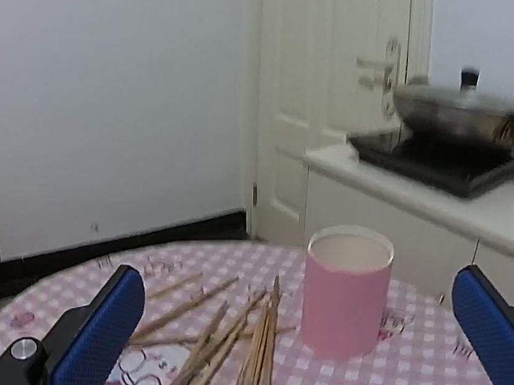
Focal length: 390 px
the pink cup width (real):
7.8 cm
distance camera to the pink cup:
38.3 cm
